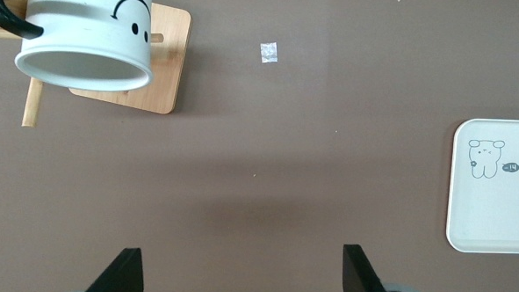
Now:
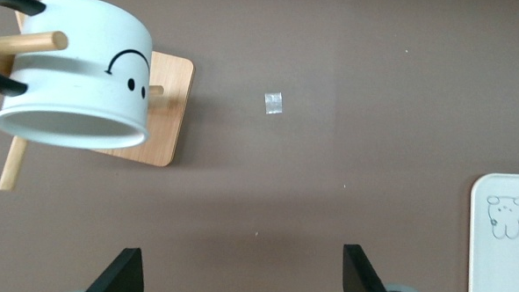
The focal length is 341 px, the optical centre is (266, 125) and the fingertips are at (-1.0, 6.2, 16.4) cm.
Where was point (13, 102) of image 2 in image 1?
[31, 44]
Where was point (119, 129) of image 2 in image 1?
[126, 71]
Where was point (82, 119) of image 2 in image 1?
[93, 60]
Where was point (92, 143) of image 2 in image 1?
[101, 86]
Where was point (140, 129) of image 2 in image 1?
[145, 70]
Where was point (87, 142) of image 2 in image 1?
[97, 84]
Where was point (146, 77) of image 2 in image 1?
[148, 22]
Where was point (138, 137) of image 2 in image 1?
[143, 78]
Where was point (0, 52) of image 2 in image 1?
out of view
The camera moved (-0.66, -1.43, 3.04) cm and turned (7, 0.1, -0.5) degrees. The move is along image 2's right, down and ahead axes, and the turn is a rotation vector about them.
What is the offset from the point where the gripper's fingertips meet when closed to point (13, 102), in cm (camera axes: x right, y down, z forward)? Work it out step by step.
Match in image 1: (31, 44)
Lens distortion: small
Corrected for the turn = (31, 44) rotated by (-7, -0.1, 0.5) degrees = (36, 85)
Disparity in x = 36 - 13 = 23 px
Pixels from centre = 36 - 266 = -230 px
Depth = (focal length · move right - pixels from centre · move ahead) / disparity = (341 · (-0.66) - (-230) · 3.04) / 23 = (-225.06 - (-699.2)) / 23 = 474.14 / 23 = 20.6 cm
Right of the camera = (x - centre x) · depth / focal length = (13 - 266) · 20.6 / 341 = -15.3 cm
Down from the camera = (y - centre y) · depth / focal length = (102 - 125) · 20.6 / 341 = -1.4 cm
From the fingertips = (right, down, depth) - fingertips = (-15.3, -1.4, 20.6) - (-1.0, 6.2, 16.4) = (-14.3, -7.6, 4.2) cm
Would the fingertips close on that exact spot? no
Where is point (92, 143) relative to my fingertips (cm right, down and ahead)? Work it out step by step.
Match in image 1: (101, 86)
Lens distortion: small
Corrected for the turn = (101, 86) rotated by (-7, -0.1, 0.5) degrees = (102, 126)
Disparity in y = 126 - 143 = -17 px
Pixels from centre = 126 - 125 = 1 px
Depth = (focal length · move down - pixels from centre · move ahead) / disparity = (341 · (-1.43) - 1 · 3.04) / (-17) = (-487.63 - 3.04) / (-17) = -490.67 / (-17) = 28.9 cm
Right of the camera = (x - centre x) · depth / focal length = (92 - 266) · 28.9 / 341 = -14.7 cm
Down from the camera = (y - centre y) · depth / focal length = (143 - 125) · 28.9 / 341 = 1.5 cm
From the fingertips = (right, down, depth) - fingertips = (-14.7, 1.5, 28.9) - (-1.0, 6.2, 16.4) = (-13.7, -4.7, 12.5) cm
Would the fingertips close on that exact spot? no
